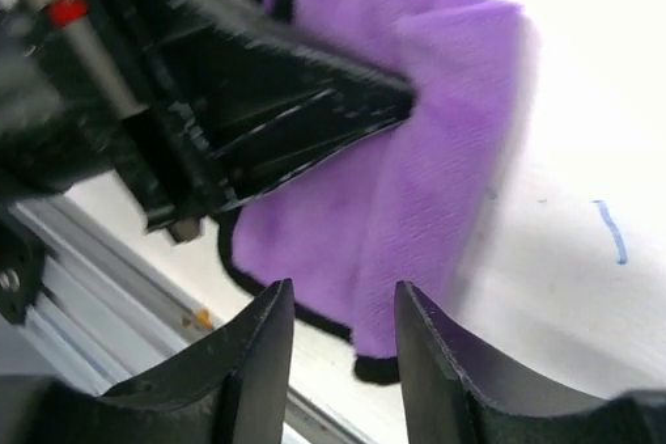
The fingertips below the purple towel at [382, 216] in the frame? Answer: Yes.
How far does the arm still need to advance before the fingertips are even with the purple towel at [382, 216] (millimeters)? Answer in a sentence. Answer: Projected onto the approach axis, the distance from the fingertips to the purple towel at [382, 216] comes to 49 millimeters.
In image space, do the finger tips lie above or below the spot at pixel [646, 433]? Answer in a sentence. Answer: In the photo, the finger tips are above the spot at pixel [646, 433].
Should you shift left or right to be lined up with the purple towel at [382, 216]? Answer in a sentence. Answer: The lateral correction needed for the purple towel at [382, 216] is to the right.
